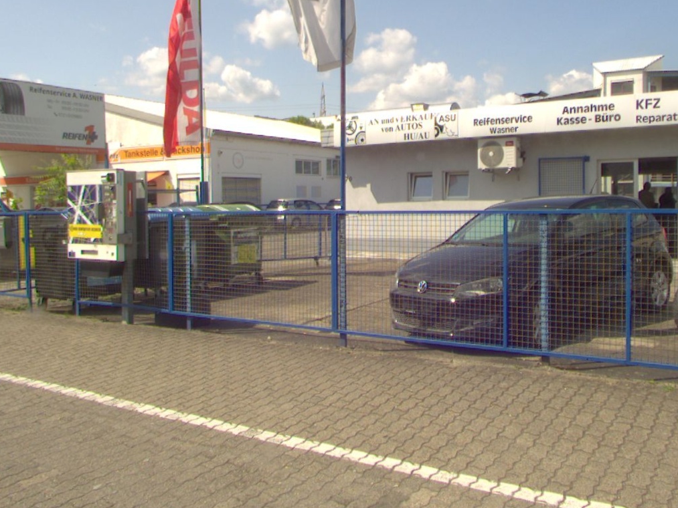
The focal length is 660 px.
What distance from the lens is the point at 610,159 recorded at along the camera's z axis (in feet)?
44.6

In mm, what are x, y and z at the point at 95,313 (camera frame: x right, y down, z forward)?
(-3405, 787, 9441)

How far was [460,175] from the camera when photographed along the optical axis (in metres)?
15.8

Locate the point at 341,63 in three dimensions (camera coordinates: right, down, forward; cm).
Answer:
(3, -186, 656)

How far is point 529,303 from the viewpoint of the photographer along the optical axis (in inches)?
238

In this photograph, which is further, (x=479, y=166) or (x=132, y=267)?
(x=479, y=166)

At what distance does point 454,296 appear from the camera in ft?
20.3

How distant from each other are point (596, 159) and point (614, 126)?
1024mm

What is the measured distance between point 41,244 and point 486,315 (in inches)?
248

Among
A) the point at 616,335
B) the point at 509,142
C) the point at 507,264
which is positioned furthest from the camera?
the point at 509,142

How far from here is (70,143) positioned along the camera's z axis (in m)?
10.6

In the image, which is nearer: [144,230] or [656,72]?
[144,230]

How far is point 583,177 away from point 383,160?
5.05 m

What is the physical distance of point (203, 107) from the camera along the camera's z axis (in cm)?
1313

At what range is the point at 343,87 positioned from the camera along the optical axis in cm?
615

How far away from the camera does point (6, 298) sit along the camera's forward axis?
10.8 meters

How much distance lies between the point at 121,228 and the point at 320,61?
303cm

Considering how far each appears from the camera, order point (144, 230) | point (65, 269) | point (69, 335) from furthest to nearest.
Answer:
point (65, 269), point (144, 230), point (69, 335)

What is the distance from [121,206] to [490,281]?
432 cm

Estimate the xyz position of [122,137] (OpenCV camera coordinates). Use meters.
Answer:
(-10.88, -5.68, 33.33)

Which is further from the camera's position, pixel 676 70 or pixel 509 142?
pixel 676 70

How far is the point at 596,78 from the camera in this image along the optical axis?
244ft

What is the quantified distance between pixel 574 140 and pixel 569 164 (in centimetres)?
51
